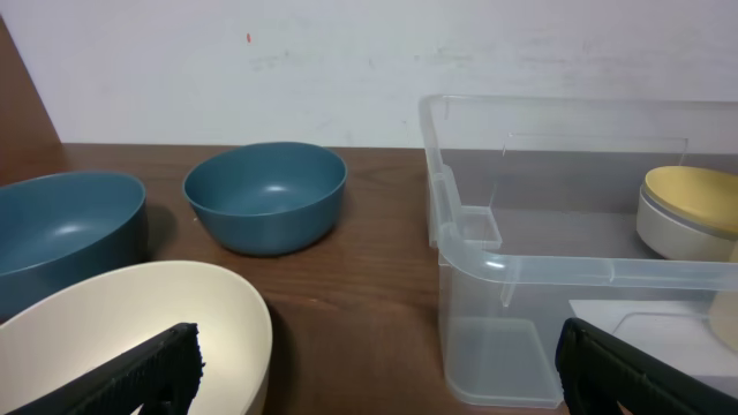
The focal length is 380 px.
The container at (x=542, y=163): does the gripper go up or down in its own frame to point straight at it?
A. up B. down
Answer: B. down
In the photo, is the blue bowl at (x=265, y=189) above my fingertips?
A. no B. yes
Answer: B. yes
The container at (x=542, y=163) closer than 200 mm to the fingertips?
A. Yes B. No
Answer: B. No
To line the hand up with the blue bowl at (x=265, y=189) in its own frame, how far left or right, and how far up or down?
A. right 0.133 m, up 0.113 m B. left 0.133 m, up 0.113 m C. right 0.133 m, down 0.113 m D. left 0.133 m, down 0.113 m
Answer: D. left 0.133 m, down 0.113 m
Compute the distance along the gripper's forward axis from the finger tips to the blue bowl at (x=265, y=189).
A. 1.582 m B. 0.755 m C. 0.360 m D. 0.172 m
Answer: C. 0.360 m
